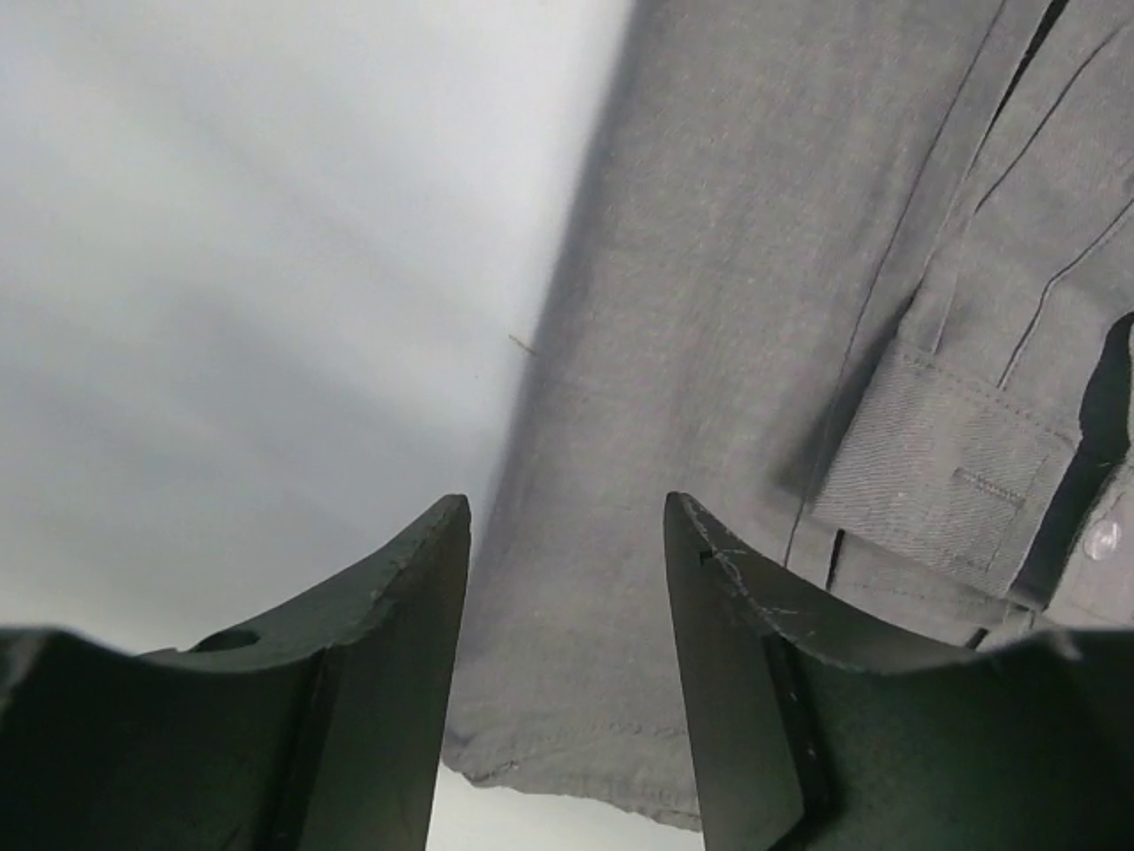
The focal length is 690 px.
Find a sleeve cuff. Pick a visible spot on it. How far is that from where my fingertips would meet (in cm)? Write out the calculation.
Where the fingertips would meet: pixel (562, 504), depth ≈ 14.9 cm
Sleeve cuff: pixel (947, 470), depth ≈ 20.4 cm
Ahead = object depth - fingertip depth = 20.4 - 14.9 = 5.5 cm
Right of the fingertips ≈ 11.5 cm
Down from the fingertips ≈ -0.3 cm
Straight-line distance = √(ahead² + right² + down²) = √(5.5² + 11.5² + (-0.3)²) = 12.8 cm
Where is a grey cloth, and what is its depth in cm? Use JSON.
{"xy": [801, 160], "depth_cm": 17.1}
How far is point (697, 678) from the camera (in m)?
0.11
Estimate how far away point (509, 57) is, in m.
0.16
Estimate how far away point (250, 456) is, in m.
0.19
